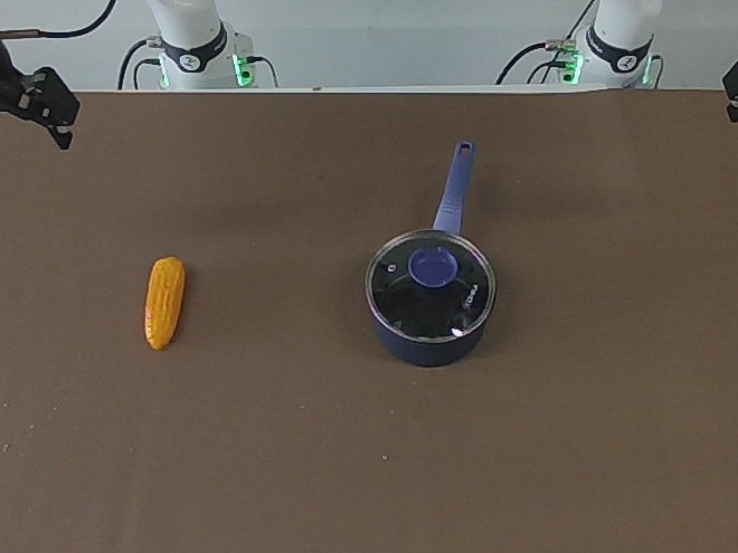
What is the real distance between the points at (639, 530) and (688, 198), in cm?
53.0
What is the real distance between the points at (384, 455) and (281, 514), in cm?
14.0
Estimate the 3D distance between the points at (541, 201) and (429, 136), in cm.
22.6
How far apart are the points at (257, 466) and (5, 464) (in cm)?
31.1
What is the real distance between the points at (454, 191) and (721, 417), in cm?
46.6
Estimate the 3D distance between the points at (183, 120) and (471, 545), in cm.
83.0
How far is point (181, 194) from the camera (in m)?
1.101
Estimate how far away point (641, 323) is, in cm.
97.8
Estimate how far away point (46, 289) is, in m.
0.992
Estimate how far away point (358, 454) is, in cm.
86.2
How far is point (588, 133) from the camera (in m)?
1.197
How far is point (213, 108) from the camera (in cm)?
121.5
